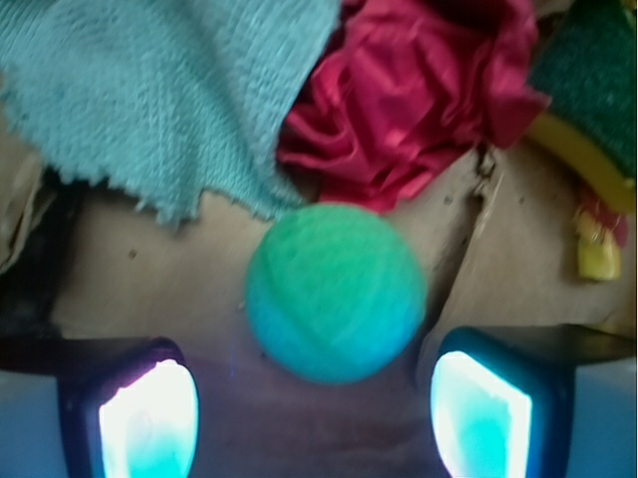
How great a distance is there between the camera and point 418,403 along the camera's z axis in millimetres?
98

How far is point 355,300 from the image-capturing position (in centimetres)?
6.1

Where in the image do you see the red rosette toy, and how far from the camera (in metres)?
(419, 90), 0.055 metres

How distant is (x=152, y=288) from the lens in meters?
0.09

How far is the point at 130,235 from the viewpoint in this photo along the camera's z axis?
8.9 centimetres

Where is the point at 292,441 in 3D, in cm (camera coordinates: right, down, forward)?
(-0.3, 5.9, 9.5)

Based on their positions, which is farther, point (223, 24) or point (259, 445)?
point (259, 445)

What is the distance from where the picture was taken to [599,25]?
0.218 feet

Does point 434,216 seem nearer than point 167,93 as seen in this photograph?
No

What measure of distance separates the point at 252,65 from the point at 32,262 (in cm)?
7.6

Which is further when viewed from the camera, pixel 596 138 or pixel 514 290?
pixel 514 290

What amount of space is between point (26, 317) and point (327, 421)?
0.291 feet

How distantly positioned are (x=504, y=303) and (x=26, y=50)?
0.479 feet

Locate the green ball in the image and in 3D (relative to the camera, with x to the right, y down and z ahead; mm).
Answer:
(336,293), at (6, 9, 61)

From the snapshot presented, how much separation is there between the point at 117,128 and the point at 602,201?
5.23 inches

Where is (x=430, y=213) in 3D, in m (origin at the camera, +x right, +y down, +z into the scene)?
(0.038, -0.009, 0.098)

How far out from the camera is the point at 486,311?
10.0 cm

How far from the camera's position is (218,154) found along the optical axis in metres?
0.08

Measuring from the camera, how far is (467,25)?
2.09 inches
